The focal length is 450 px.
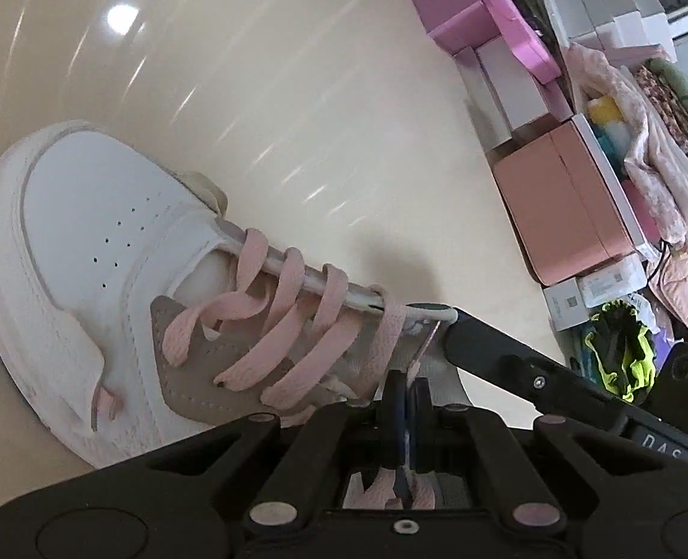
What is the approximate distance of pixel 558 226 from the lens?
477 mm

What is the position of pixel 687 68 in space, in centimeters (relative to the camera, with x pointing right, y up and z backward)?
(81.6, 53.1, -74.7)

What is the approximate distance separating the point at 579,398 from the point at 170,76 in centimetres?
26.3

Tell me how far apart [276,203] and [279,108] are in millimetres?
78

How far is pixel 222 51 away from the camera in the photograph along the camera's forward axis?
0.26m

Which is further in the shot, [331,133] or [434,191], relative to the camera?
[434,191]

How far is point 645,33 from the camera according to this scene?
51.1cm

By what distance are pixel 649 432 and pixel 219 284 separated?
0.503 ft

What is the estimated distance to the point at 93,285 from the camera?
9.9 cm

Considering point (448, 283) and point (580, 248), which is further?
point (580, 248)

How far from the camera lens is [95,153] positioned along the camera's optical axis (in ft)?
0.37

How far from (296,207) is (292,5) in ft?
0.72

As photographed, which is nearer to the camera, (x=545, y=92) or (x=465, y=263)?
(x=465, y=263)

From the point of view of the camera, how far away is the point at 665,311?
65.5 centimetres

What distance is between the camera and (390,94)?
16.36 inches

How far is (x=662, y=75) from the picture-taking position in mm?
446

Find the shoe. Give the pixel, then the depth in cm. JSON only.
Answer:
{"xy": [94, 266], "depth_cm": 10.1}

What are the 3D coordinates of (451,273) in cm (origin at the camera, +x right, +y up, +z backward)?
(9.2, 0.5, -37.1)
